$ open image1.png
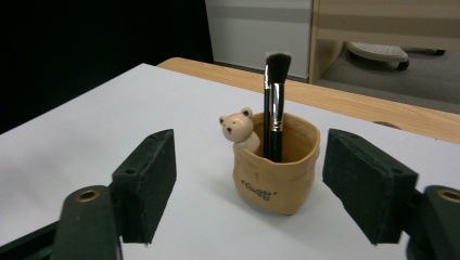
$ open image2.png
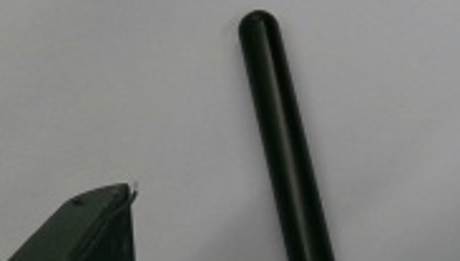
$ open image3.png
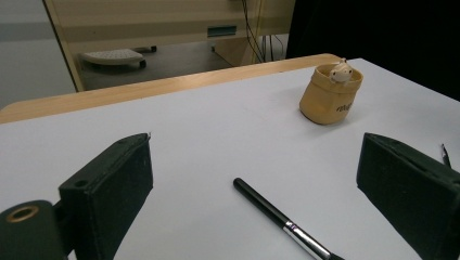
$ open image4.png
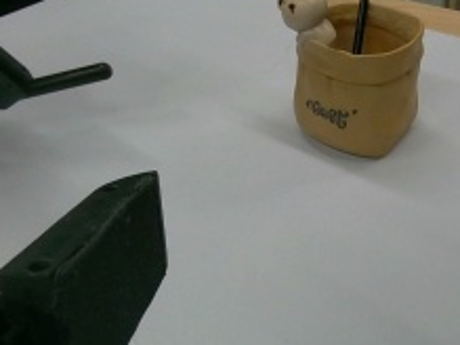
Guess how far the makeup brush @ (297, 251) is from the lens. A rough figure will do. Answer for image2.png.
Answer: 14 cm
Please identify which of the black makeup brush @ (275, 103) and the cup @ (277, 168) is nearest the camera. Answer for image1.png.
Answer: the cup
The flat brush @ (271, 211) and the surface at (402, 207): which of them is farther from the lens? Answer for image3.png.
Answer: the flat brush @ (271, 211)
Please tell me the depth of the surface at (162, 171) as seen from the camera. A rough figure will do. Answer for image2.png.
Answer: 15 cm
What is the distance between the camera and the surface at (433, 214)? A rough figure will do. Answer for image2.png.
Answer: 14 cm
